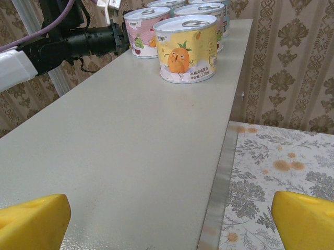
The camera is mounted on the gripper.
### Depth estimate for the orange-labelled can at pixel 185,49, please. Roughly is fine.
roughly 0.22 meters

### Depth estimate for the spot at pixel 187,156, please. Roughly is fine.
roughly 0.15 meters

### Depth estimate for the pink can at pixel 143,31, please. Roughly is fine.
roughly 0.31 meters

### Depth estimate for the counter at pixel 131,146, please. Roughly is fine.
roughly 0.17 meters

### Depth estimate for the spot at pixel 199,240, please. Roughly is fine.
roughly 0.11 meters

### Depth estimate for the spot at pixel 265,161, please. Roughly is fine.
roughly 0.57 meters

